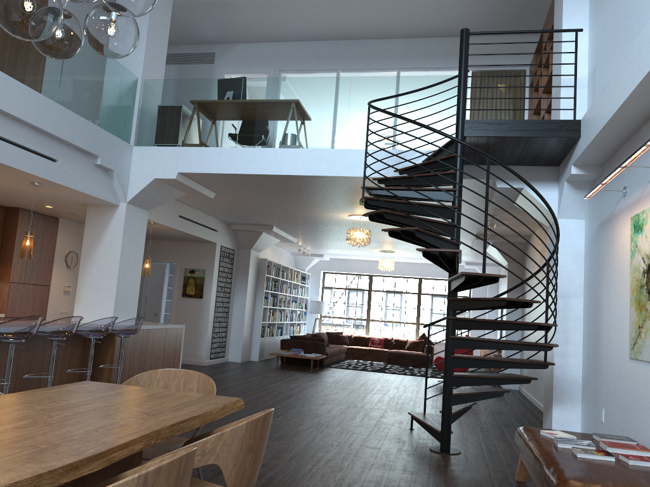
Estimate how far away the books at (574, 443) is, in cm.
392.3
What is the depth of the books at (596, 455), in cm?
365.4
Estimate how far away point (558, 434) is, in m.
4.228
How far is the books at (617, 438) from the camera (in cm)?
419.6
